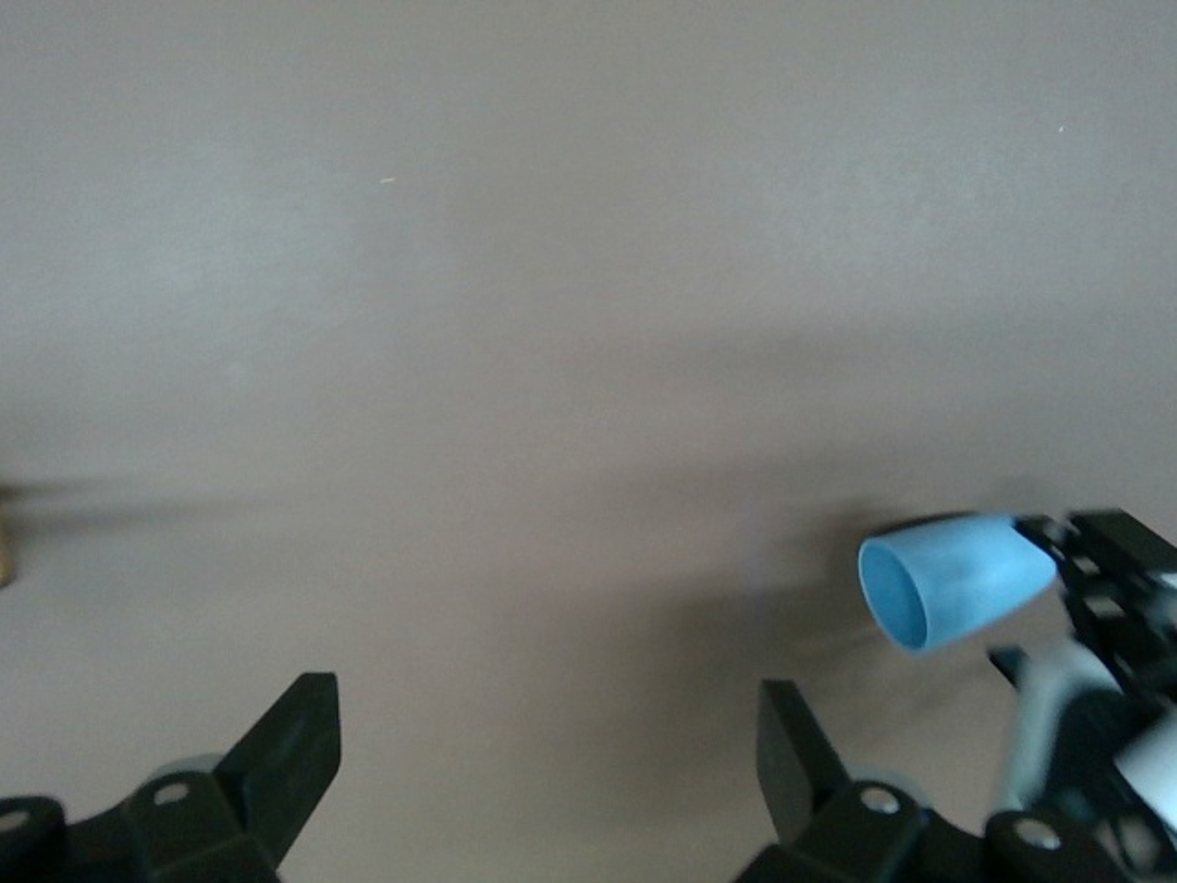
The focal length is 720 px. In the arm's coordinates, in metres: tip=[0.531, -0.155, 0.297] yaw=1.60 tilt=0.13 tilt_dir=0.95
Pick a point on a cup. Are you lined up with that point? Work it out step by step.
Cup: at (938, 580)
Where the gripper would land: (529, 467)
Error right in the picture ≈ 0.239 m
Error up in the picture ≈ -0.063 m
Picture right, in the arm's axes = (cos(yaw), sin(yaw)) = (cos(1.60), sin(1.60)) = (-0.029, 1.000)
Picture up, in the arm's axes = (-sin(yaw), cos(yaw)) = (-1.000, -0.029)
Move = error right * picture right + error up * picture up = 0.239 * (-0.029, 1.000) + (-0.063) * (-1.000, -0.029) = (0.056, 0.241) m
Target = tip + move = (0.531, -0.155) + (0.056, 0.241) = (0.587, 0.086) m
Length of the move = sqrt(0.056^2 + 0.241^2) = 0.247 m
Lined up (within 0.02 m)? 0.247 >= 0.02, so no
